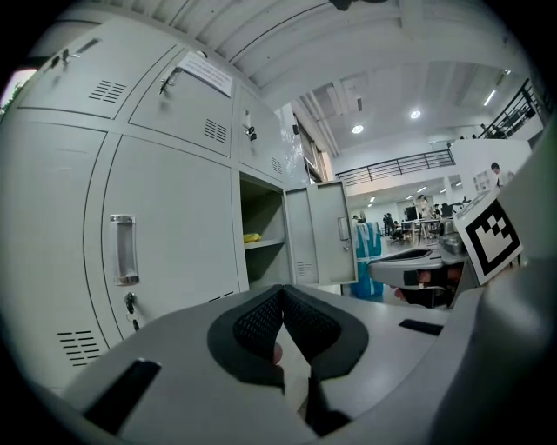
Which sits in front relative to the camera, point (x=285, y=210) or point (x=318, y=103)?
Of point (x=285, y=210) and point (x=318, y=103), nearest the camera position is point (x=285, y=210).
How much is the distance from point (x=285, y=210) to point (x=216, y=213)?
Point (x=216, y=213) lies at a distance from point (x=285, y=210) of about 32.0cm.
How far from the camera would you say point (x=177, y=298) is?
The scene depth at point (x=177, y=298) is 18.0cm.
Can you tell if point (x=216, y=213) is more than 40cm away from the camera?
no
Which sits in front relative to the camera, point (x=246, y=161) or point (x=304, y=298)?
Between point (x=246, y=161) and point (x=304, y=298), the one that comes first in depth is point (x=304, y=298).
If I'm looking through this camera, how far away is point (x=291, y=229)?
Judging by eye, point (x=291, y=229) is 54.8cm from the camera.
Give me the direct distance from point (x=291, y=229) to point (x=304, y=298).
Point (x=291, y=229) and point (x=304, y=298) sit about 46.9cm from each other.
